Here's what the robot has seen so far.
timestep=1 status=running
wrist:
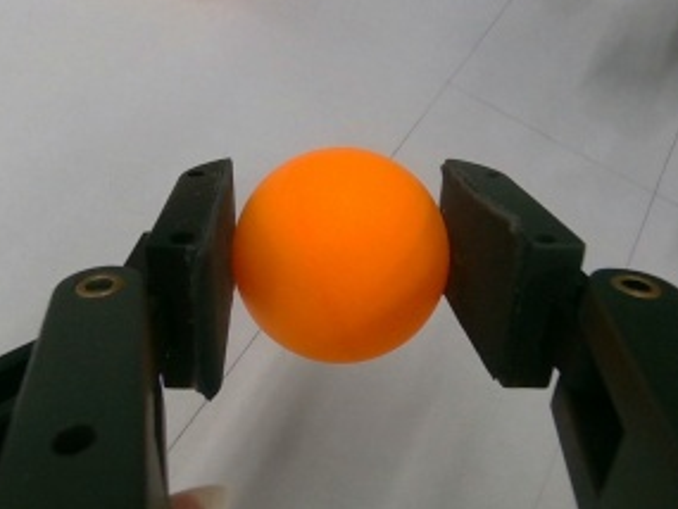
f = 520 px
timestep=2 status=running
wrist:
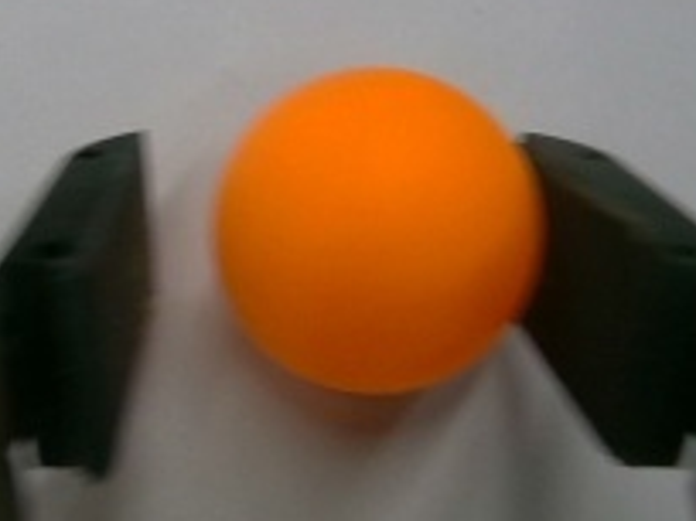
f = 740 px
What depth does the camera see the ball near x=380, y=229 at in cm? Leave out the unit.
8.2
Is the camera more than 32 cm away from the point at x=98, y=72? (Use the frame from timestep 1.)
no
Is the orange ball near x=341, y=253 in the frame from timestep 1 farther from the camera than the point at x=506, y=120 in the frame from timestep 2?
no
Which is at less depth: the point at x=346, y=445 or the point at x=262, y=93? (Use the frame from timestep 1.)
point at x=346, y=445
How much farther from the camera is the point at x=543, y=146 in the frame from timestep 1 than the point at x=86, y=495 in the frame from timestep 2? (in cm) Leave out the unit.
12.1
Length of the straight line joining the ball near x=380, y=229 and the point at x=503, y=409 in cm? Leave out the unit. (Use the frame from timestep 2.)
4.2
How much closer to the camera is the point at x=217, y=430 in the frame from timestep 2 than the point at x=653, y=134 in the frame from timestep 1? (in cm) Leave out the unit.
12.7
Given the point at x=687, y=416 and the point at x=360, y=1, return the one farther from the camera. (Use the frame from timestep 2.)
point at x=360, y=1
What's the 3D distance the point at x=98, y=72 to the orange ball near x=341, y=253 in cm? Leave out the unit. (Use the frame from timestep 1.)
16.6
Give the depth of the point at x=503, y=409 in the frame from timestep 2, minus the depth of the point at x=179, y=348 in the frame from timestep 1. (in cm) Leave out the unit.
2.7
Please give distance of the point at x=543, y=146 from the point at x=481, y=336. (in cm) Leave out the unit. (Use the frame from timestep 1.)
14.4
